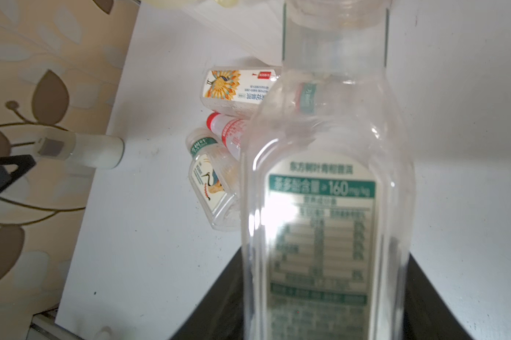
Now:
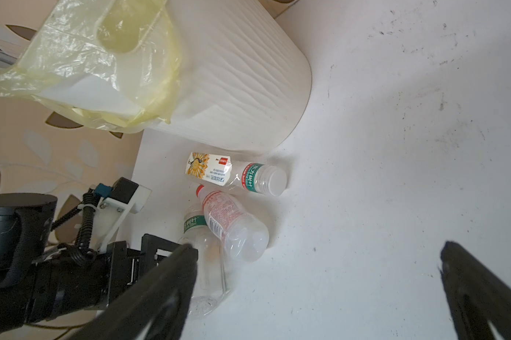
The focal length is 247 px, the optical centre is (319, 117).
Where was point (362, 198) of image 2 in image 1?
[451, 168]
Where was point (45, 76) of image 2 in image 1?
out of view
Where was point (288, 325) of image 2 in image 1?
hidden
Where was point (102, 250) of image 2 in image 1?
moved
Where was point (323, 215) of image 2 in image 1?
[390, 174]
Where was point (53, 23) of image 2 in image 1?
out of view
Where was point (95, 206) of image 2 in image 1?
moved
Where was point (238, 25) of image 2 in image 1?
out of view
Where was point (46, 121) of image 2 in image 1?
out of view
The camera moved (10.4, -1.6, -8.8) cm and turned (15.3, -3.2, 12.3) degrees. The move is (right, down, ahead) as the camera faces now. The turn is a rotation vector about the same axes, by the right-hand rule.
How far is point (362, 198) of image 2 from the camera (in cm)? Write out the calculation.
Match in image 1: (451, 168)
Lens distortion: small
Without the rotation = (451, 168) rotated by (-15.3, 3.2, -12.3) degrees = (498, 209)
Shift in x = 498 - 362 = 136 px
Pixels from centre = 498 - 319 = 179 px
Depth = (focal length * move right - pixels from centre * move ahead) / shift = (247 * 10.4 - 179 * (-8.8)) / 136 = (2568.8 - (-1575.2)) / 136 = 4144 / 136 = 30.5 cm
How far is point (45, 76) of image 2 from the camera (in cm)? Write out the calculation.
Match in image 1: out of view, so can't triangulate
Depth by eye ~ 20.5 cm
